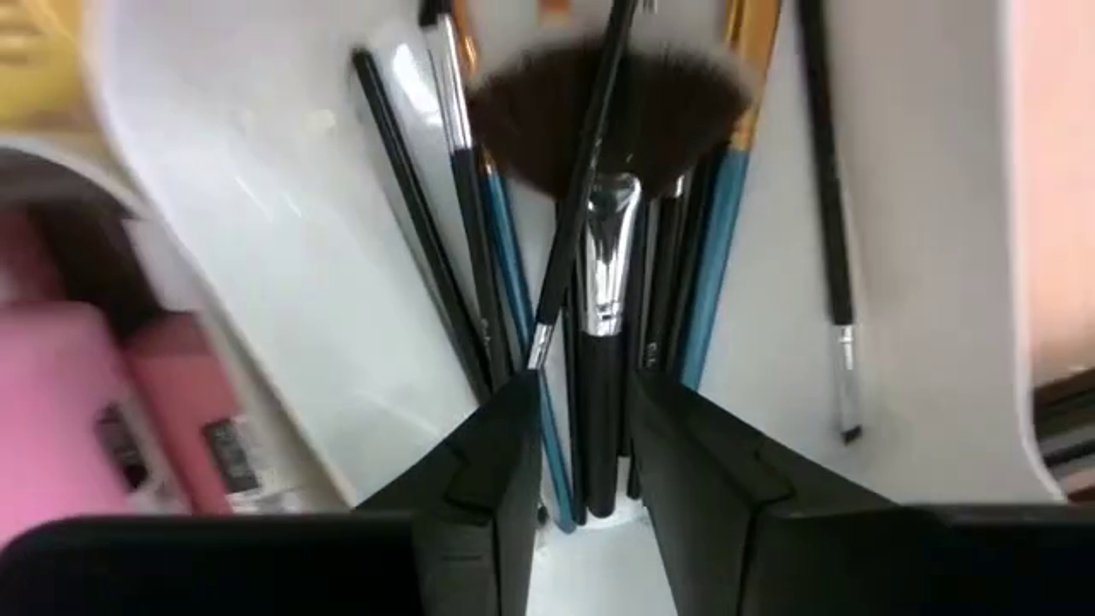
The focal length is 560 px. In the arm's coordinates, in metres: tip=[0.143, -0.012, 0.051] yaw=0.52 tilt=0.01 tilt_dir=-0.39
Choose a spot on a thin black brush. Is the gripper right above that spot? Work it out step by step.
Thin black brush: pixel (462, 325)
Where the gripper would land: (579, 295)
Error right in the picture: about -0.035 m
Error up in the picture: about -0.011 m
Picture right, in the arm's axes = (cos(yaw), sin(yaw)) = (cos(0.52), sin(0.52)) = (0.868, 0.497)
Picture up, in the arm's axes = (-sin(yaw), cos(yaw)) = (-0.497, 0.868)
Move = error right * picture right + error up * picture up = -0.035 * (0.868, 0.497) + (-0.011) * (-0.497, 0.868) = (-0.025, -0.027) m
New position = tip + move = (0.143, -0.012) + (-0.025, -0.027) = (0.118, -0.039) m
Distance to move = sqrt((-0.025)^2 + (-0.027)^2) = 0.037 m
Lined up (within 0.02 m)? 0.037 >= 0.02, so no
